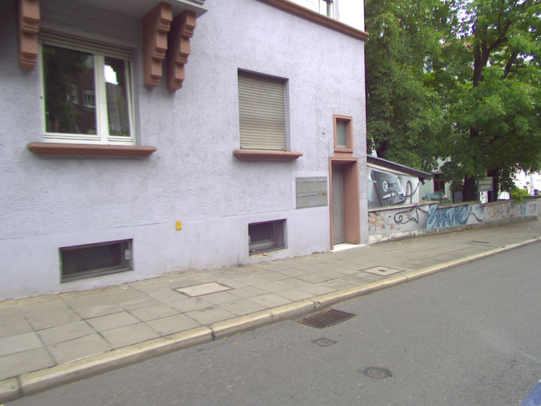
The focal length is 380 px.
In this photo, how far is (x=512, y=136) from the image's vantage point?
18.1 meters

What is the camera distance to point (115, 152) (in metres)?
5.88

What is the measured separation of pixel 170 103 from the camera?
6483 mm

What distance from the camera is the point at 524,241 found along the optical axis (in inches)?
479

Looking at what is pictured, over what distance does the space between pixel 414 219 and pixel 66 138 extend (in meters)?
10.9

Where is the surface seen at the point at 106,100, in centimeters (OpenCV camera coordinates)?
(-269, -161, 598)

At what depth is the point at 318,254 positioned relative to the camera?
8.70 metres

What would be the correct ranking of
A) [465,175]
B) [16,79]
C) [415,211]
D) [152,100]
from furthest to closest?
[465,175]
[415,211]
[152,100]
[16,79]

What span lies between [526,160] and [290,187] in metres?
17.3

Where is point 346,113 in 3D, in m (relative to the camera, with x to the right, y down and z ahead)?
(1.96, -2.25, 9.88)

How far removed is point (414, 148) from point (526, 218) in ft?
26.3

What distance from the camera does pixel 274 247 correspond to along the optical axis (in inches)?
329

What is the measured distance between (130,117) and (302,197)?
14.1 feet

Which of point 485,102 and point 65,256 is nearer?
point 65,256

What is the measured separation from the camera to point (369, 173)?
11336 millimetres

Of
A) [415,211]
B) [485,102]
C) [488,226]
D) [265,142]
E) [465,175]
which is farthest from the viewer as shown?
[465,175]

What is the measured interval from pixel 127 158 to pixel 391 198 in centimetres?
875

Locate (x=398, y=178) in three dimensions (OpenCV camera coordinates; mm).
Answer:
(4147, -783, 12460)

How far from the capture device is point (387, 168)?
11970mm

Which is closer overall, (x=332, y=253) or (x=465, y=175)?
(x=332, y=253)

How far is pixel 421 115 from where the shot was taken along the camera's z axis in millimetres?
15916

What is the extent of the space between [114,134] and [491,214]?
17300mm

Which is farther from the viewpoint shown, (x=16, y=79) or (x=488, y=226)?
(x=488, y=226)
